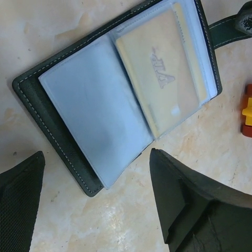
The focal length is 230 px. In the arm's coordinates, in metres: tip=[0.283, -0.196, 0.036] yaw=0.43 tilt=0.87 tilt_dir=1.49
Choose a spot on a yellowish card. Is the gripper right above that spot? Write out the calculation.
Yellowish card: pixel (158, 73)
Where the gripper would land: (90, 151)
Gap right in the image: about 0.055 m
Gap up in the image: about 0.056 m
Image right, in the arm's axes = (cos(yaw), sin(yaw)) = (cos(0.43), sin(0.43)) = (0.909, 0.417)
Image up, in the arm's axes = (-sin(yaw), cos(yaw)) = (-0.417, 0.909)
Move = gap right * image right + gap up * image up = 0.055 * (0.909, 0.417) + 0.056 * (-0.417, 0.909) = (0.027, 0.074) m
Goal = tip + move = (0.283, -0.196) + (0.027, 0.074) = (0.310, -0.122) m
Distance to move = sqrt(0.027^2 + 0.074^2) = 0.079 m
Lined up (within 0.02 m)? 0.079 >= 0.02, so no
